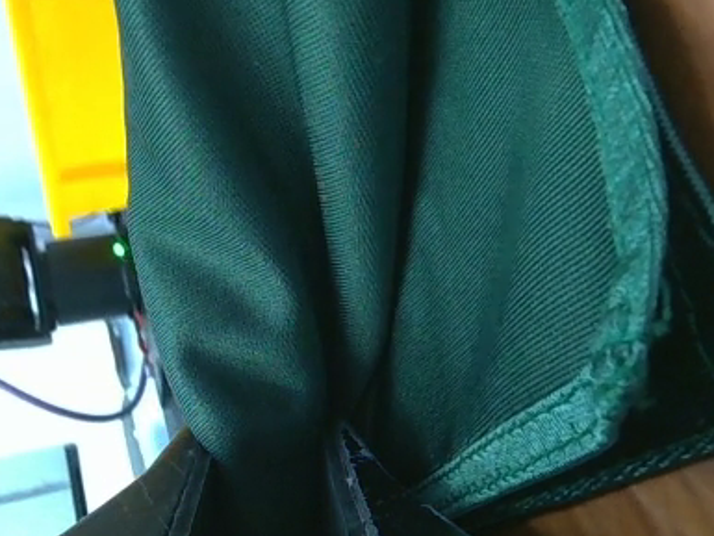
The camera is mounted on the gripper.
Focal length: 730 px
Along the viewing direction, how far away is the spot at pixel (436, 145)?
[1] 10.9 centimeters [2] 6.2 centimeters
1
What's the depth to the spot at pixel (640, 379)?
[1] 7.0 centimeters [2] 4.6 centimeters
1
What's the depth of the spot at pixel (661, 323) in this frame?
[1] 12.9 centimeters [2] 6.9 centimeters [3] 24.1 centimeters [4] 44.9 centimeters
2
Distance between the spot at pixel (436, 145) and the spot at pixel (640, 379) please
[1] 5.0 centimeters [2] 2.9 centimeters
1
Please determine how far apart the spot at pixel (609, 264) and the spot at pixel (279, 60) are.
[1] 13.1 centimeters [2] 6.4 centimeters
2
